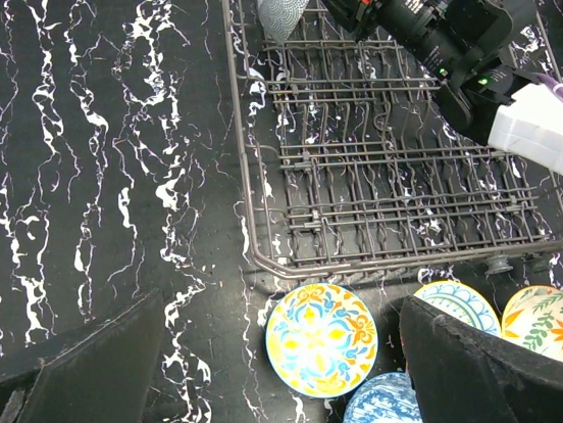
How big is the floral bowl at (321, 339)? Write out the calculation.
True size ≈ 11.9 cm
Opposite edges: (322, 284), (322, 397)
Size in the image = 397 - 284 = 113 px
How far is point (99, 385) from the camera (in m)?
0.09
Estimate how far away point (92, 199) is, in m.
0.49
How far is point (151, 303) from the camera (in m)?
0.13
